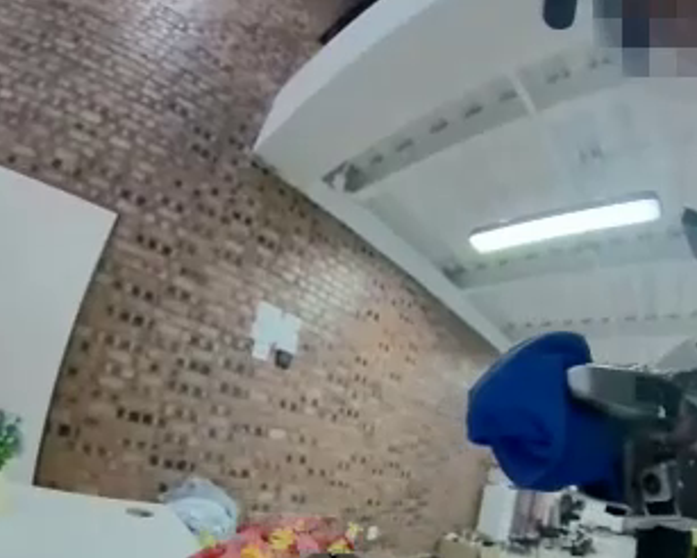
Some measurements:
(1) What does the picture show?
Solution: A tilted view of a room with a patterned brick wall, a pale ceiling, and something blue held by what looks like a robot gripper.
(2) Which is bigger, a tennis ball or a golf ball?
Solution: A tennis ball
(3) From the camera's point of view, is the cloth located at <534, 416> more than 0.1 m away? Return a boolean.
Solution: True
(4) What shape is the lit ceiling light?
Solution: Long and narrow, like a bar
(5) I need to know which is nearer the camera, pixel <618, 445> or pixel <232, 402>.
Solution: Pixel <618, 445>.
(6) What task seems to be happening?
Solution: Probably picking up or moving cloth
